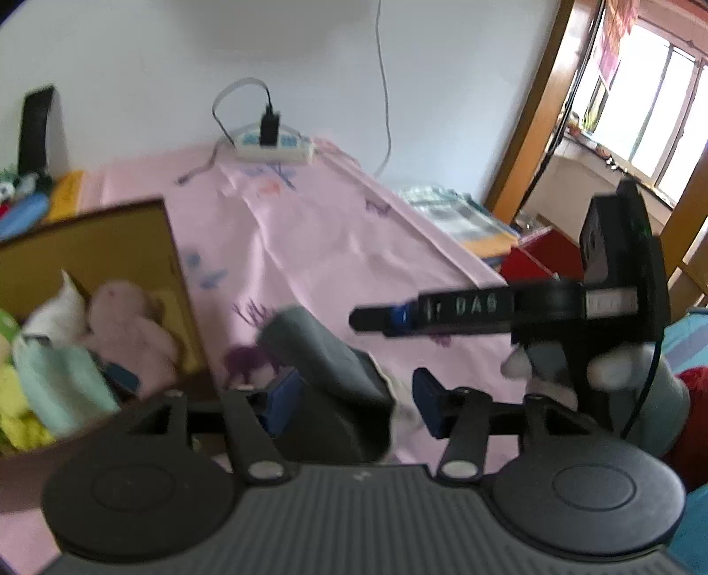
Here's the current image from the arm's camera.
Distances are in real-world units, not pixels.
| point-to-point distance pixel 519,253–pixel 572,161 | 207.9 centimeters |
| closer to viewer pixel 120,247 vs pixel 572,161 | Pixel 120,247 |
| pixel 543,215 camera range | 235.1 centimeters |
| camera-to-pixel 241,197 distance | 46.4 centimeters |
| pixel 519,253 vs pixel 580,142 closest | Pixel 519,253 |
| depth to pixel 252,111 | 60.9 centimeters |
